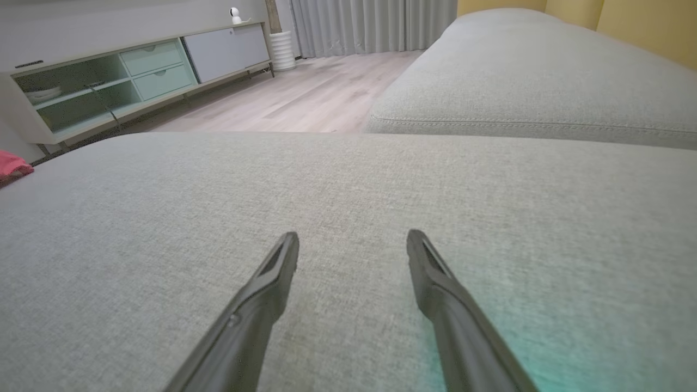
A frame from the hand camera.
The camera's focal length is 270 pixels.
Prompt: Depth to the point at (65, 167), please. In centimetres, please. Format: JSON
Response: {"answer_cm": 30.3}

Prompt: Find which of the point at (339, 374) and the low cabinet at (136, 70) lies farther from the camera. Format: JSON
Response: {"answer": "low cabinet at (136, 70)"}

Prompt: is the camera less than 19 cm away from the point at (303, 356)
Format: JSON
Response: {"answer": true}

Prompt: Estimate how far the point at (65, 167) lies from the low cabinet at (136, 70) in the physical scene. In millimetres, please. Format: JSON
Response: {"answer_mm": 1849}

